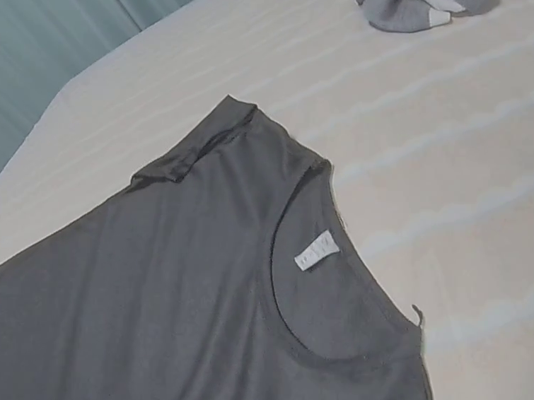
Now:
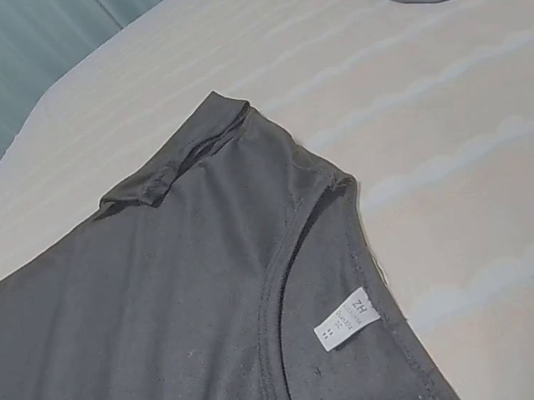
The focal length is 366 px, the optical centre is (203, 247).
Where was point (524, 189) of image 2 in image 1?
[447, 170]
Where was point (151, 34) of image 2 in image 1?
[171, 40]
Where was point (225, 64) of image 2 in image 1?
[237, 73]
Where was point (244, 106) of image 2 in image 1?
[252, 108]
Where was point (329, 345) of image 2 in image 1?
[304, 269]
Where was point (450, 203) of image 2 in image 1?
[395, 179]
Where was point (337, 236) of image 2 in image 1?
[314, 200]
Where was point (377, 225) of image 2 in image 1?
[343, 193]
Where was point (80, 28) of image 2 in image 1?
[101, 31]
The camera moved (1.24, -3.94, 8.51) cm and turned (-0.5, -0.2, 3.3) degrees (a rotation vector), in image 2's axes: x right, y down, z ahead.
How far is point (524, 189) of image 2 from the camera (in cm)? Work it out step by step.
In image 1: (447, 170)
Lens distortion: too large to triangulate
Depth ≈ 15.0 cm
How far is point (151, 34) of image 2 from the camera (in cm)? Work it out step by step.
In image 1: (171, 40)
Lens distortion: too large to triangulate
Depth ≈ 82.3 cm
